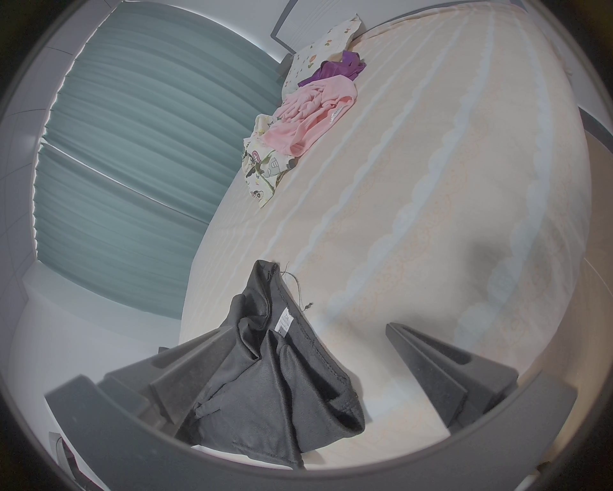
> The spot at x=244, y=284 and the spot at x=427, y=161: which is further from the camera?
spot at x=244, y=284
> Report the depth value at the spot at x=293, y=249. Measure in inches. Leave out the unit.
8.0
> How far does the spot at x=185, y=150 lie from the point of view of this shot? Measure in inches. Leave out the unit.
45.2
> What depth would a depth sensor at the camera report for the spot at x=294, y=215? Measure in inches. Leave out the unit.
9.1
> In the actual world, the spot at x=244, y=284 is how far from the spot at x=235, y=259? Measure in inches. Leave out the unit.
4.2
